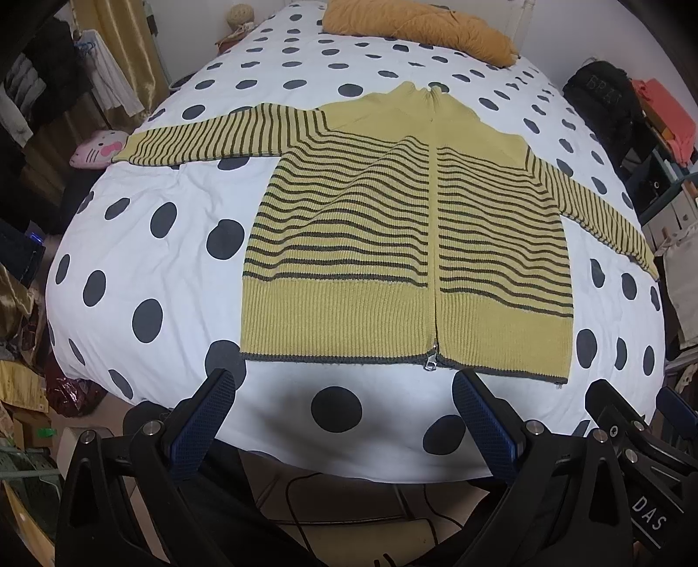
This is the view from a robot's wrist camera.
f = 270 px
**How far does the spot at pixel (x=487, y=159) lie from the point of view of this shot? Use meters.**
Roughly 0.447 meters

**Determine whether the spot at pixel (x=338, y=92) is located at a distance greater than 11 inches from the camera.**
Yes

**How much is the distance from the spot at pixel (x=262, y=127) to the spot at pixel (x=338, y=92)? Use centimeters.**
Roughly 27.0 centimeters

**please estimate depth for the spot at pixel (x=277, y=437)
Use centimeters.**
Roughly 32.6 centimeters

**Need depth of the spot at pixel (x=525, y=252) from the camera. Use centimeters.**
Roughly 37.6 centimeters

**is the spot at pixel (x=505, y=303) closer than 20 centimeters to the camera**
No

